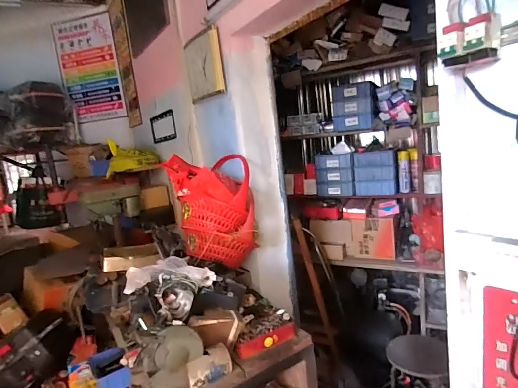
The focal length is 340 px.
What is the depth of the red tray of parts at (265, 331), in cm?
129.4
